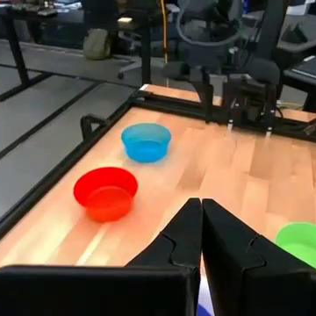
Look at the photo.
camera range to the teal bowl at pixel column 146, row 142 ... 70 cm
